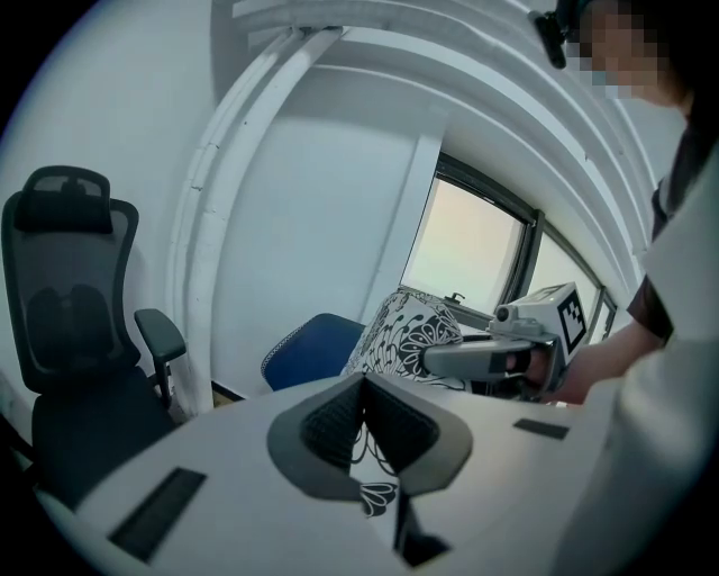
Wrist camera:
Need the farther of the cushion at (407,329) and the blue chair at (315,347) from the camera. The blue chair.
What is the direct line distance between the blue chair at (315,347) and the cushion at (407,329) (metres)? 0.369 metres.
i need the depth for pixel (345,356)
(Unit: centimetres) 45.6 centimetres.
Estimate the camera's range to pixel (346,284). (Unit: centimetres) 62.5 centimetres.
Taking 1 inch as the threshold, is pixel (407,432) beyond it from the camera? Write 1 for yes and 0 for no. 1
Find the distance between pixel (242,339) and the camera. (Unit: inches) 26.4 inches.
